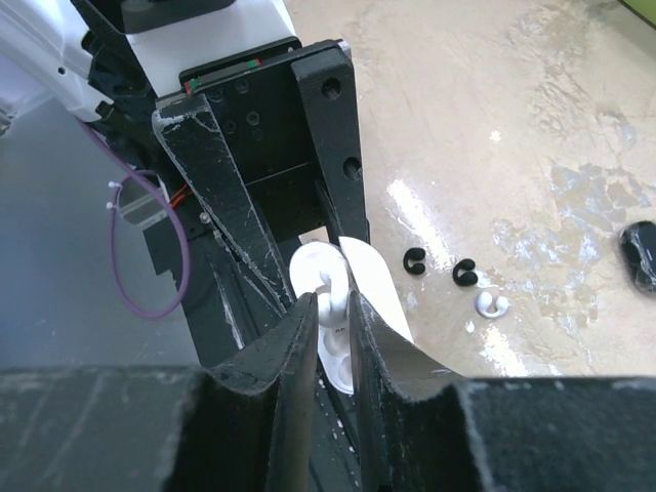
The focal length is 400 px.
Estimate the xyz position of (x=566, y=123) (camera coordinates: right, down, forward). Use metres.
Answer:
(0.241, -0.135, 0.418)

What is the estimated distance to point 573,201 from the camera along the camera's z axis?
1.279ft

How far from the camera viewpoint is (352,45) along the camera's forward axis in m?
0.520

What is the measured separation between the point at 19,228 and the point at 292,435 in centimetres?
64.0

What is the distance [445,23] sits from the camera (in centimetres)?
49.8

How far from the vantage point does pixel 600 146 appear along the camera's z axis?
1.318 feet

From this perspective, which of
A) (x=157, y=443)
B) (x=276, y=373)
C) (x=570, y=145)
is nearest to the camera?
(x=157, y=443)

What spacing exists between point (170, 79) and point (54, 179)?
522 millimetres

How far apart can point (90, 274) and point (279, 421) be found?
0.526 m

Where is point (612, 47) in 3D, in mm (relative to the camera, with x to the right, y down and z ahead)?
(301, -223, 434)

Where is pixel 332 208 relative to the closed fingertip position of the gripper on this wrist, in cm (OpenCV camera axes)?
(0.0, -3.6, 2.0)

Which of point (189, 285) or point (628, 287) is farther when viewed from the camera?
point (189, 285)

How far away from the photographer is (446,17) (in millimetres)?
500

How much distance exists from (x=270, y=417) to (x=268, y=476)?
19mm

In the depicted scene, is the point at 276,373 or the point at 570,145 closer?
the point at 276,373

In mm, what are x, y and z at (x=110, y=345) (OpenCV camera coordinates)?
(-255, 106, 451)

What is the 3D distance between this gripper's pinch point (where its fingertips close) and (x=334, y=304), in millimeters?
6

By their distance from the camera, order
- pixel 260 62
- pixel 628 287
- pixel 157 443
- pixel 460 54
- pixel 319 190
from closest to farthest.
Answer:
1. pixel 157 443
2. pixel 260 62
3. pixel 319 190
4. pixel 628 287
5. pixel 460 54

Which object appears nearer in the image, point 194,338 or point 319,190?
point 319,190

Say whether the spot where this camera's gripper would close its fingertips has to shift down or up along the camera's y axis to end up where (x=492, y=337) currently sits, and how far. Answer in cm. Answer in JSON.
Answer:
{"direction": "down", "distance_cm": 6.0}

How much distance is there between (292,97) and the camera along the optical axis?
0.527 feet

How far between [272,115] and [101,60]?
0.506ft

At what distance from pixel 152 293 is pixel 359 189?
1.223ft

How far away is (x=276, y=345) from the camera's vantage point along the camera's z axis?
0.301 ft

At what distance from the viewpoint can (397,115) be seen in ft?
1.538

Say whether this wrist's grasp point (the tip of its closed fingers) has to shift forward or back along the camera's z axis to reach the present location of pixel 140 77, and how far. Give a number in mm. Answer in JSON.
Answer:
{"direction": "forward", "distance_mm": 104}

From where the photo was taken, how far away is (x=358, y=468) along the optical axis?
35.5cm
